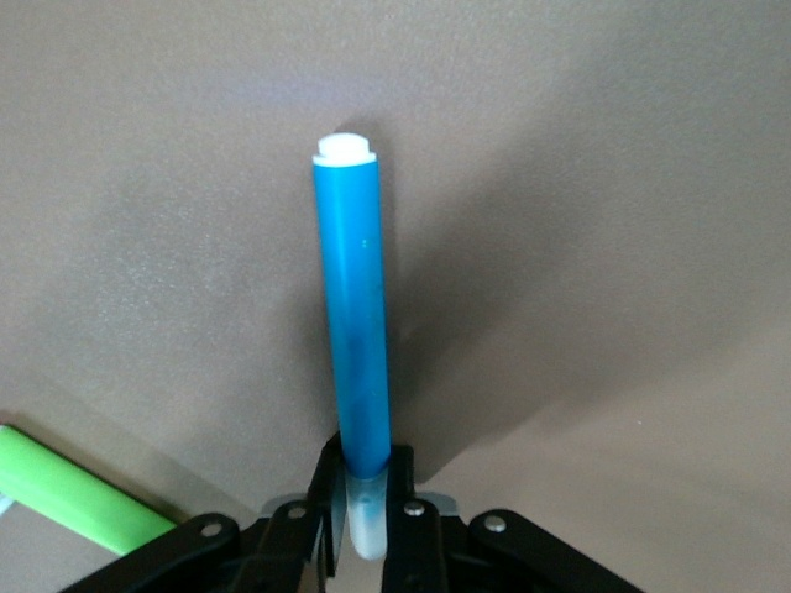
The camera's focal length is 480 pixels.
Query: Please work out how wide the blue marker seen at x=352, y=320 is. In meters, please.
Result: 0.014 meters
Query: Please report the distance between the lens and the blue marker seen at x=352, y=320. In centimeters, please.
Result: 12.3 centimeters
